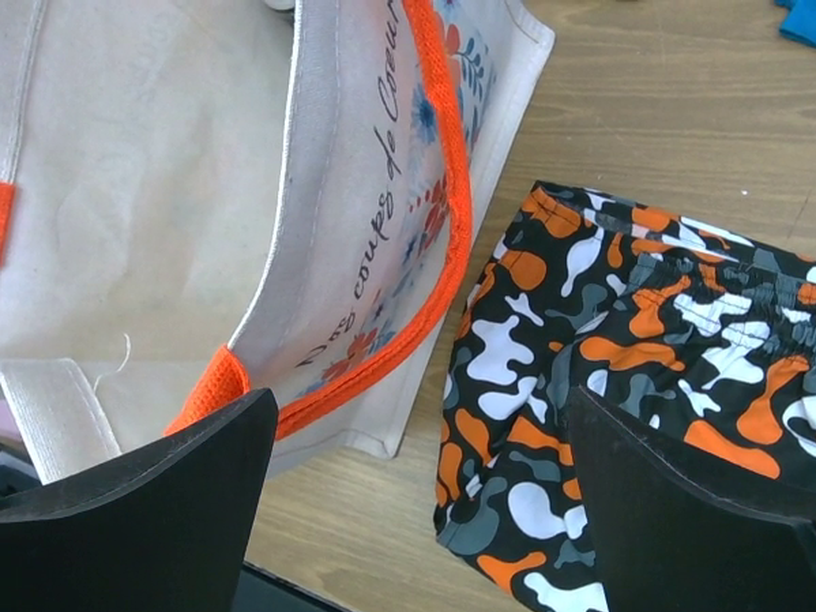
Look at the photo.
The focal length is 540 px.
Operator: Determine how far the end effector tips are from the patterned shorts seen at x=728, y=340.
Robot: 22.8cm
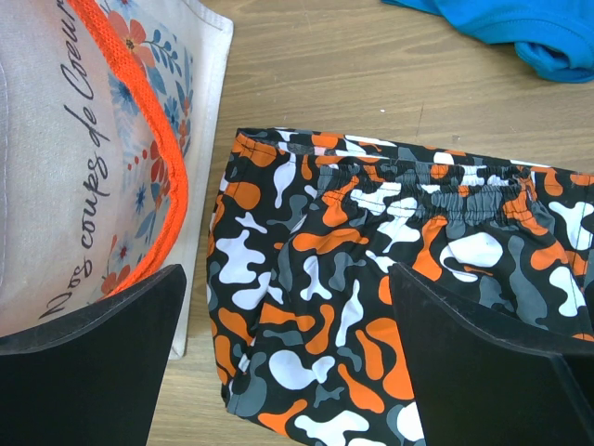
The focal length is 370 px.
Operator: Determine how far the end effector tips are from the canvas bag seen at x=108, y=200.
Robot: 12.5cm
